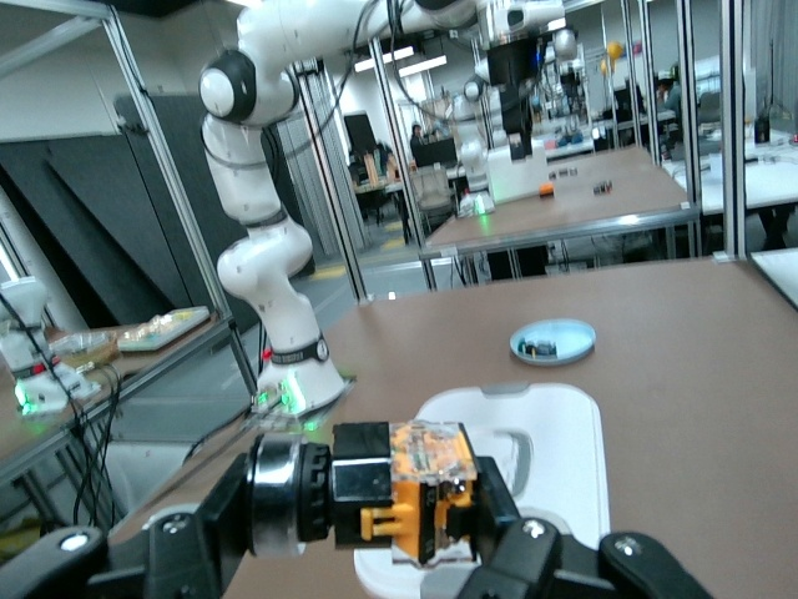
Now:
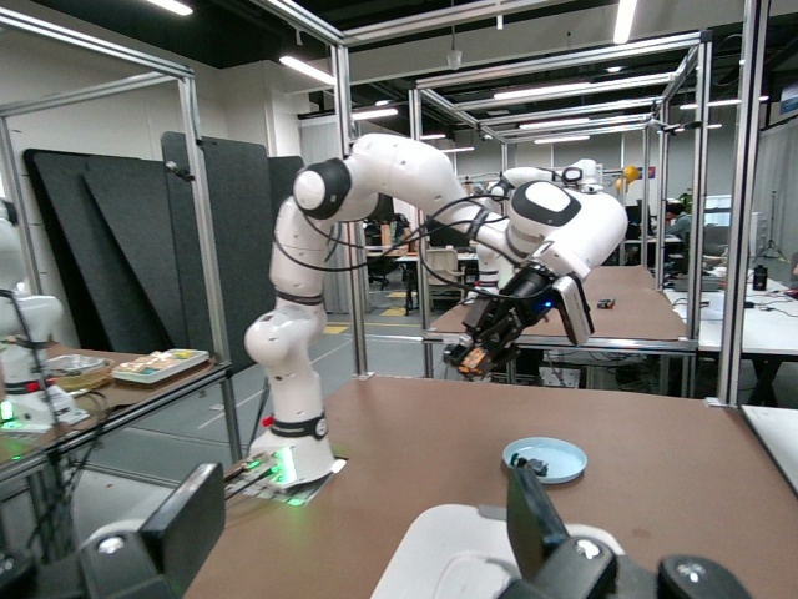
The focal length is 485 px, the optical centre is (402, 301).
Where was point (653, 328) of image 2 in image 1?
[654, 201]
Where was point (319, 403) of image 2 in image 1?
[315, 326]
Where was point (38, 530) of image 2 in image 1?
[80, 498]
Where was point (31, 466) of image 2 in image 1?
[57, 440]
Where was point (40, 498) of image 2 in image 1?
[74, 470]
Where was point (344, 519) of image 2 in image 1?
hidden
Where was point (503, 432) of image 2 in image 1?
[509, 325]
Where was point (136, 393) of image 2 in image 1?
[144, 360]
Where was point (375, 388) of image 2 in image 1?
[377, 311]
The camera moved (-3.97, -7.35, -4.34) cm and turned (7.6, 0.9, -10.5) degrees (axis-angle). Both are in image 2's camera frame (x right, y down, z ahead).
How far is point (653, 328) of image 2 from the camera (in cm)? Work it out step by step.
Same point in image 1: (654, 201)
Lens distortion: small
With the camera's turn undone = (654, 201) rotated by (-7.6, -0.9, 10.5) degrees = (649, 312)
Shift in y = 312 - 328 = -16 px
Pixels from centre = 312 - 301 = 11 px
Depth = (focal length × move down - pixels from centre × move ahead) / shift = (485 × (-7.35) - 11 × (-4.34)) / (-16) = (-3564.75 - (-47.74)) / (-16) = -3517.01 / (-16) = 219.8 cm
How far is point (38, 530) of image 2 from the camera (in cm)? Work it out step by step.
Same point in image 1: (80, 498)
Lens distortion: small
With the camera's turn undone = (80, 498) rotated by (-7.6, -0.9, 10.5) degrees = (11, 511)
Shift in x = 11 - 38 = -27 px
Pixels from centre = 11 - 402 = -391 px
Depth = (focal length × move right - pixels from centre × move ahead) / shift = (485 × (-3.97) - (-391) × (-4.34)) / (-27) = (-1925.45 - 1696.94) / (-27) = -3622.39 / (-27) = 134.2 cm
